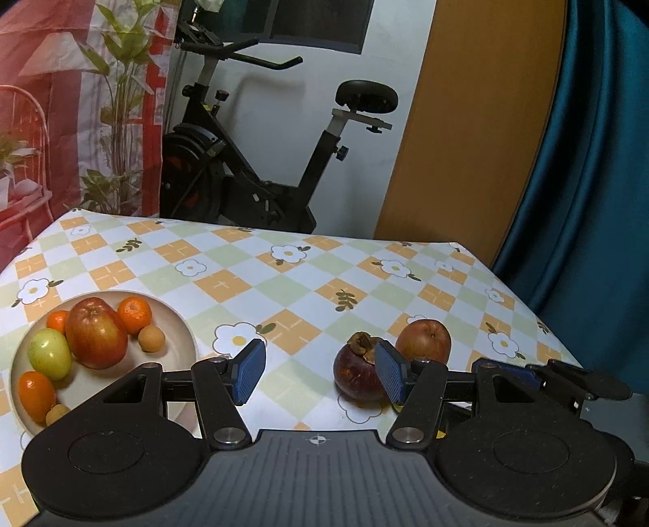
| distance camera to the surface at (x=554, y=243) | 0.528m |
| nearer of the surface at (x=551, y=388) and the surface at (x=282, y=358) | the surface at (x=551, y=388) |
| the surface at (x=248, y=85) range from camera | 1.158m |
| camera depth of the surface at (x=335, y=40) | 1.054m |
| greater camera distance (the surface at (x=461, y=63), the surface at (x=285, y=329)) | the surface at (x=461, y=63) |
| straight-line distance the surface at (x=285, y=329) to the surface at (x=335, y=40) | 1.323m |
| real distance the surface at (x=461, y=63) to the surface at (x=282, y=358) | 0.652m |
